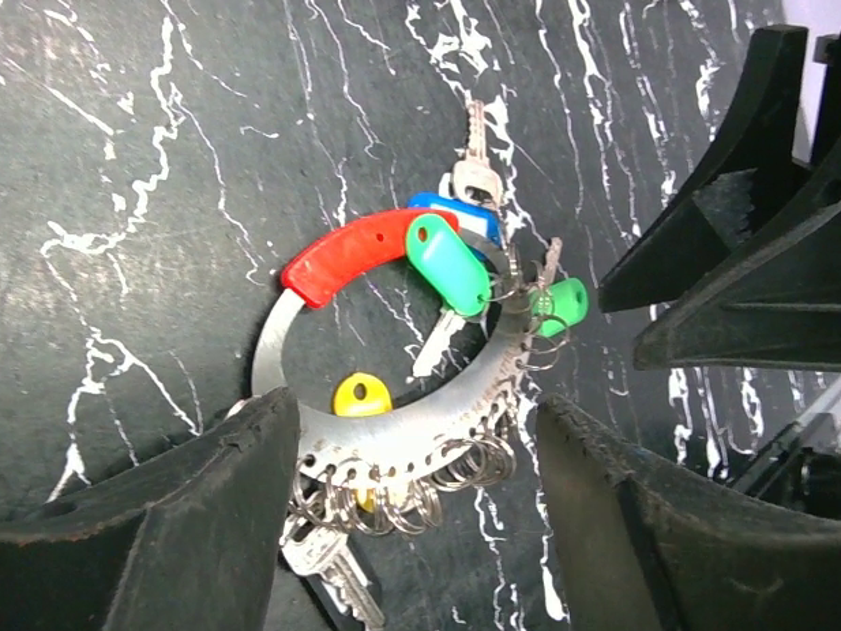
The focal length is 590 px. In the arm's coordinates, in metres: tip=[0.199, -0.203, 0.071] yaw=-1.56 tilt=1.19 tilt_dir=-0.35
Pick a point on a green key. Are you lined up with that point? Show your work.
Green key: pixel (440, 255)
Going straight down, the gripper lands at: (299, 410)
Gap right in the image: about 0.050 m
Gap up in the image: about 0.059 m
Image right, in the arm's axes = (cos(yaw), sin(yaw)) = (cos(-1.56), sin(-1.56)) = (0.011, -1.000)
Image up, in the arm's axes = (-sin(yaw), cos(yaw)) = (1.000, 0.011)
Move = gap right * image right + gap up * image up = 0.050 * (0.011, -1.000) + 0.059 * (1.000, 0.011) = (0.060, -0.049) m
Target = tip + move = (0.199, -0.203) + (0.060, -0.049) = (0.259, -0.252) m
Distance to move = sqrt(0.060^2 + (-0.049)^2) = 0.077 m
Lined up (within 0.02 m)? 0.077 >= 0.02, so no
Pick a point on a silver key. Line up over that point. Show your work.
Silver key: pixel (476, 180)
Going straight down, the gripper lands at: (299, 410)
Gap right in the image: about 0.078 m
Gap up in the image: about 0.101 m
Image right, in the arm's axes = (cos(yaw), sin(yaw)) = (cos(-1.56), sin(-1.56)) = (0.011, -1.000)
Image up, in the arm's axes = (-sin(yaw), cos(yaw)) = (1.000, 0.011)
Move = gap right * image right + gap up * image up = 0.078 * (0.011, -1.000) + 0.101 * (1.000, 0.011) = (0.102, -0.077) m
Target = tip + move = (0.199, -0.203) + (0.102, -0.077) = (0.301, -0.280) m
Distance to move = sqrt(0.102^2 + (-0.077)^2) = 0.128 m
Already lined up (within 0.02 m)? 0.128 >= 0.02, so no
